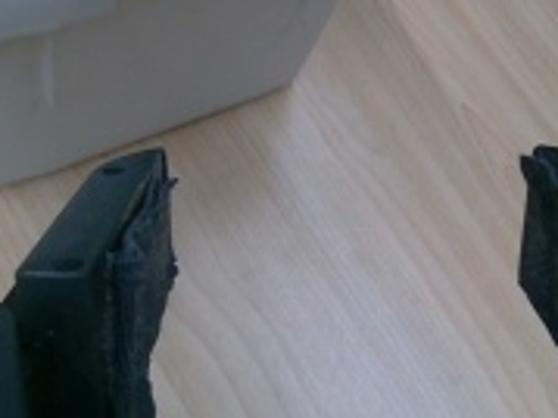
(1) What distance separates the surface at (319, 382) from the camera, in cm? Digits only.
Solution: 28.1
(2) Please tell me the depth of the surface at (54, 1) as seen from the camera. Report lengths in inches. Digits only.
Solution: 6.9
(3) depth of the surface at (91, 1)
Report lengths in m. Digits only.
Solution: 0.182
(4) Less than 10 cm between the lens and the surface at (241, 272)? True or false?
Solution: False.
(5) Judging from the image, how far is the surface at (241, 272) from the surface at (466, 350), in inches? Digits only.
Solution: 4.1
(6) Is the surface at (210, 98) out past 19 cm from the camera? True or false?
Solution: True.
